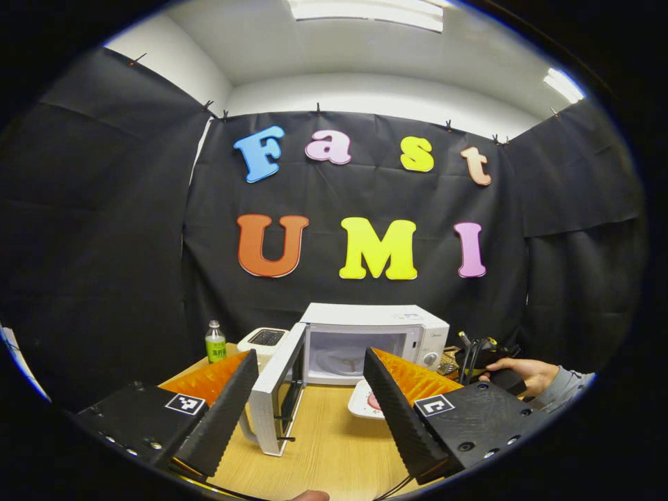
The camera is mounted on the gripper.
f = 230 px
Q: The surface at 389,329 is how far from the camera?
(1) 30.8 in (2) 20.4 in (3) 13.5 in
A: 2
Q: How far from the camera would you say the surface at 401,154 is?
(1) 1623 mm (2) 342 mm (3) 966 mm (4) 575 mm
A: 3
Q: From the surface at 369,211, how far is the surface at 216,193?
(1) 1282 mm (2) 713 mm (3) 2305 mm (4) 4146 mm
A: 2
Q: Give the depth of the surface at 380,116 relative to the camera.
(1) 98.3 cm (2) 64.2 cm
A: 1
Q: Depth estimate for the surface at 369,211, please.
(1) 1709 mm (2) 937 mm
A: 2
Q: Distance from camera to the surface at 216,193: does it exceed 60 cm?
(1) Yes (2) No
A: 1
